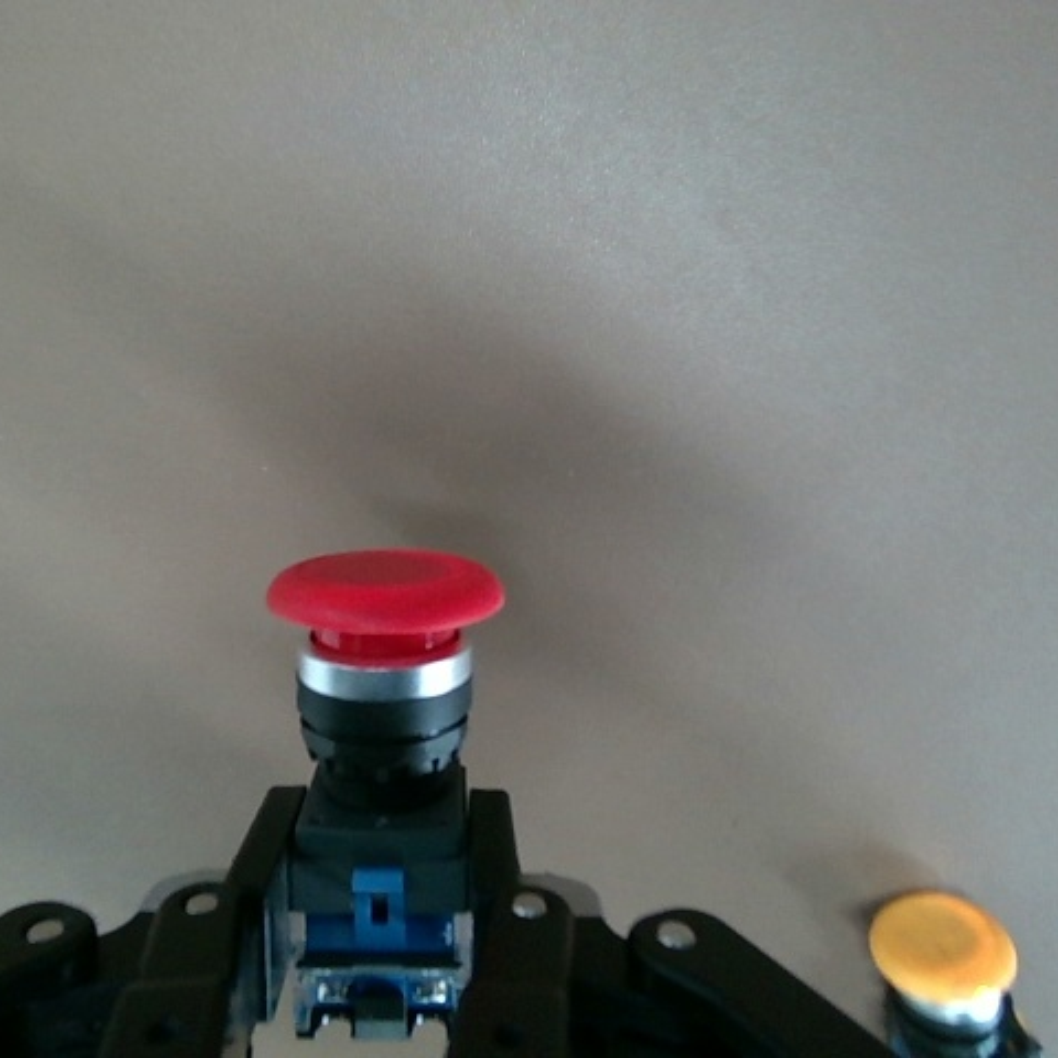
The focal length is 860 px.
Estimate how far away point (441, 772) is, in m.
0.142
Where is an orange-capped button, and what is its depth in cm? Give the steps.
Location: (940, 948)
Edge pixels: (942, 893), (942, 1006)
Span in pixels = 1006 - 893 = 113 px
True span ≈ 3.4 cm
Depth = focal length × true span / span in pixels = 860 × 3.4 / 113 = 25.9 cm
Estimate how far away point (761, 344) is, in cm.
22.8
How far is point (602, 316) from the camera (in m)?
0.231
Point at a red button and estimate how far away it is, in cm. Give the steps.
Location: (391, 607)
Edge pixels: (272, 608), (497, 608)
Span in pixels = 497 - 272 = 225 px
True span ≈ 3.7 cm
Depth = focal length × true span / span in pixels = 860 × 3.7 / 225 = 14.1 cm
